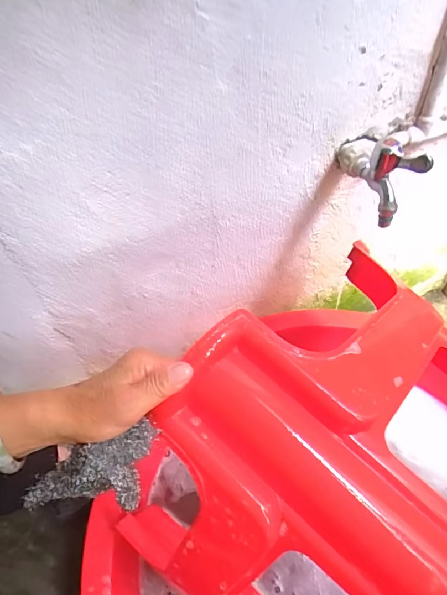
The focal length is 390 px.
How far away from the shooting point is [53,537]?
675 millimetres

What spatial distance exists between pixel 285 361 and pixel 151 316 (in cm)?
33.4

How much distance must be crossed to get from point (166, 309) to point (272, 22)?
1.298 feet

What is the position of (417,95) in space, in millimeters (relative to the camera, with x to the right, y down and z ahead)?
(226, -236, 468)

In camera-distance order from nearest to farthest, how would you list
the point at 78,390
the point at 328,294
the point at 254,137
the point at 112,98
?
the point at 78,390, the point at 112,98, the point at 254,137, the point at 328,294

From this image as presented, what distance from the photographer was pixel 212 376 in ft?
1.104

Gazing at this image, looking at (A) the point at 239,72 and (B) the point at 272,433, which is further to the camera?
(A) the point at 239,72

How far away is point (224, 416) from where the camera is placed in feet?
1.095

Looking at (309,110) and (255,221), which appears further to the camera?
(255,221)

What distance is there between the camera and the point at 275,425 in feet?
1.066

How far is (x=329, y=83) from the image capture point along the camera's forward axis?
416mm

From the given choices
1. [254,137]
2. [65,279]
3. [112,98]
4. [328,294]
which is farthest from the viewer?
[328,294]

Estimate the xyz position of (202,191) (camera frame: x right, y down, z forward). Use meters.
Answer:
(-0.025, -0.125, 0.466)

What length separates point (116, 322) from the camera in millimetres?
599

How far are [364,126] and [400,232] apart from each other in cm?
24.6

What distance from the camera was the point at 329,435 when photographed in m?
0.316

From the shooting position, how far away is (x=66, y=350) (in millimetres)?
603

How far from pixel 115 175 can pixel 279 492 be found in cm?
33.9

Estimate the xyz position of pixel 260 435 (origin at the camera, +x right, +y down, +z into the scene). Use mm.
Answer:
(31, 115, 325)

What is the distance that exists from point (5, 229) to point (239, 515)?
14.20 inches

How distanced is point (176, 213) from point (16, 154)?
0.181 meters

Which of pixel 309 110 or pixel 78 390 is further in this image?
pixel 309 110

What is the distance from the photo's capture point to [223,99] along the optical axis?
385 mm
